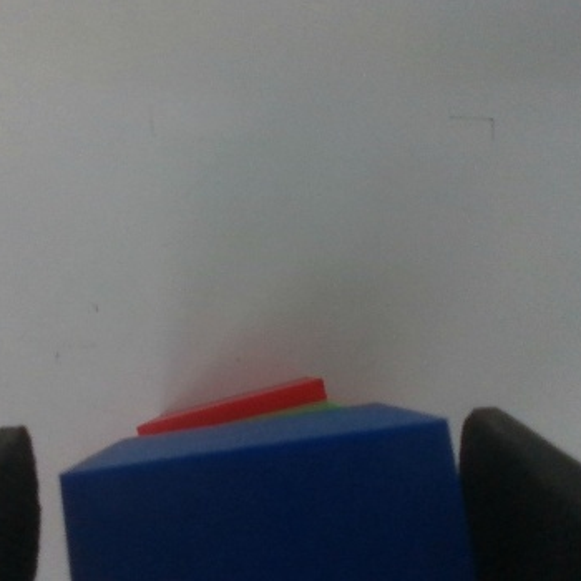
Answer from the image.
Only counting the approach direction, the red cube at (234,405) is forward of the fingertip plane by 11.0 centimeters.
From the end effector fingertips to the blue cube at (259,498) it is 2.5 centimeters.
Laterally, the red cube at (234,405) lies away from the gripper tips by 0.3 centimeters left.
